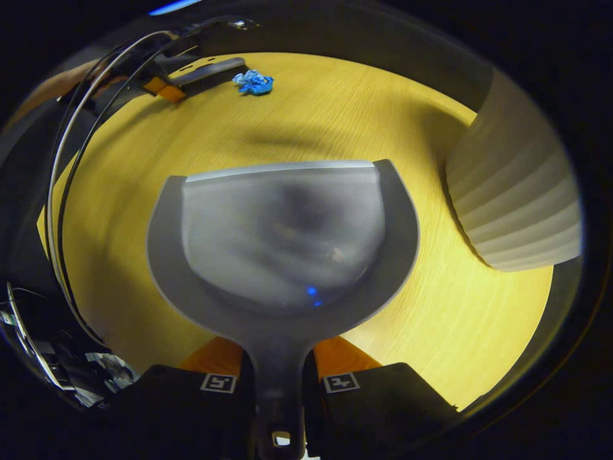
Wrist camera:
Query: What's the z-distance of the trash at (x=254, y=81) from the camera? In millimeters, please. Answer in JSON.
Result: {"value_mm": 179}
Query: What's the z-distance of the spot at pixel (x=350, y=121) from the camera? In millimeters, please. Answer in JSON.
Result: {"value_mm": 181}
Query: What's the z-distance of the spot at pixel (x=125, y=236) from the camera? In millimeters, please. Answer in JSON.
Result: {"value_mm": 149}
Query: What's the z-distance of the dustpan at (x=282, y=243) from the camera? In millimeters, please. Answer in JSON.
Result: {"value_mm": 164}
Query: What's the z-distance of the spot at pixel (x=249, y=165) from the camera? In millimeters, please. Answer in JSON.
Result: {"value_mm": 166}
